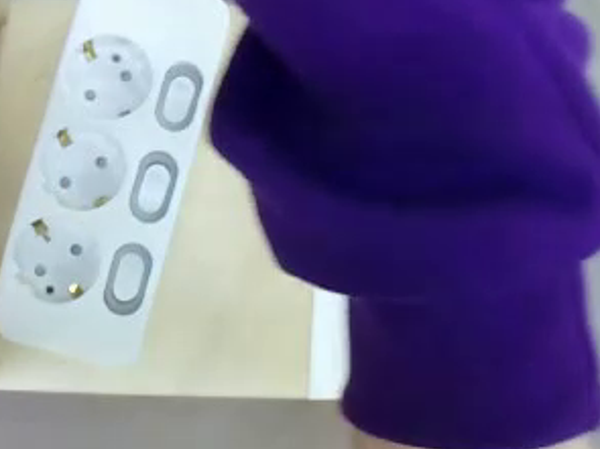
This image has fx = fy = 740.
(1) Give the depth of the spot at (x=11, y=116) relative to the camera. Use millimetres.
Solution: It's roughly 342 millimetres from the lens.
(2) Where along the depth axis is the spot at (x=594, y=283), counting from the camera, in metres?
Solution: About 1.503 metres.
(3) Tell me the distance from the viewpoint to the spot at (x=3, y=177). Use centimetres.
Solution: It's roughly 34.0 centimetres from the lens.
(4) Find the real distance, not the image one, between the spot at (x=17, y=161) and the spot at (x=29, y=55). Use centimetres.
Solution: Somewhere around 5.4 centimetres.
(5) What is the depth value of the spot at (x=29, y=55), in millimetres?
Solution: 346 millimetres or so.
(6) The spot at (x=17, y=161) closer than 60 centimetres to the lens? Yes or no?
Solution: Yes.
